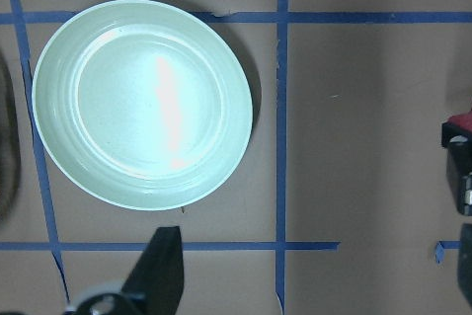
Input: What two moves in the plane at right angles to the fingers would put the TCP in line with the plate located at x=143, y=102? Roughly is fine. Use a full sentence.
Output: Lining the jaws up with the plate requires a translation of 15 centimeters to the left and 0 centimeters up.
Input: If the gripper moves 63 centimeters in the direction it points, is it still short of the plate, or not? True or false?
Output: False
